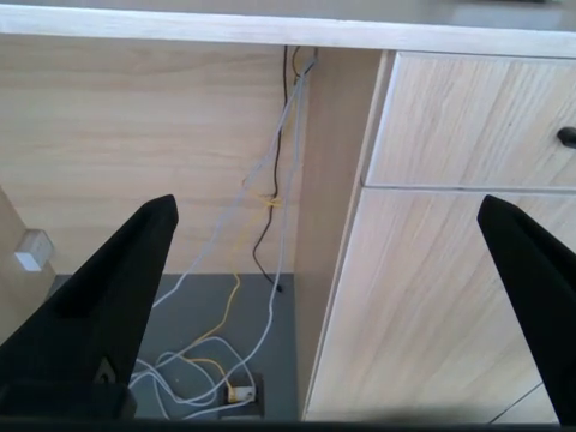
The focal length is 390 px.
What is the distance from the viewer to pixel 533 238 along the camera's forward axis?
10.9cm

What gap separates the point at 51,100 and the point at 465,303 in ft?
2.788

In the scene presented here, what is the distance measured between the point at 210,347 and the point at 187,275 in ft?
0.802

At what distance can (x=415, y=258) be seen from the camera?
1.411 feet

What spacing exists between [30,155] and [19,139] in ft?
0.136

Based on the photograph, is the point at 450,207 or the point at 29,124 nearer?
the point at 450,207

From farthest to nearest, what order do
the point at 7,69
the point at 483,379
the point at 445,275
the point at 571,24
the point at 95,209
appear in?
1. the point at 95,209
2. the point at 7,69
3. the point at 483,379
4. the point at 445,275
5. the point at 571,24

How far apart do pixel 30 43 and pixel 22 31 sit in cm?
61.8

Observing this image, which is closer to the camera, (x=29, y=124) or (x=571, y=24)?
(x=571, y=24)

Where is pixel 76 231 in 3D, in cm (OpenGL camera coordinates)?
(-56.5, -4.3, -110.9)

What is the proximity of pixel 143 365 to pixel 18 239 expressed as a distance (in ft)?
1.476

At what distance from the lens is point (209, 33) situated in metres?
0.259

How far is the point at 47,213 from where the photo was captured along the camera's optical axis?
1.061 m

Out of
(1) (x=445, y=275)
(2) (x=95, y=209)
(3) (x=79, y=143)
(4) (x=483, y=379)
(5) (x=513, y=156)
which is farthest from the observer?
(2) (x=95, y=209)

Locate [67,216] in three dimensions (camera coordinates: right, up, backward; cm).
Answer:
(-56.7, -0.4, -107.2)

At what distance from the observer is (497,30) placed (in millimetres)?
261

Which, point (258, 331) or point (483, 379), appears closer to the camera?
point (483, 379)

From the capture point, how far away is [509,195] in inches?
14.31

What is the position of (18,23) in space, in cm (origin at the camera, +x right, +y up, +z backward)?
(-16.4, 11.8, -25.8)

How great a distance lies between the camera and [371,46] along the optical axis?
266 millimetres

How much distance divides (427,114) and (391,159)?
4.6 centimetres

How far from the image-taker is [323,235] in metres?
0.561

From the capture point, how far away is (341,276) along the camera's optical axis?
45.2cm
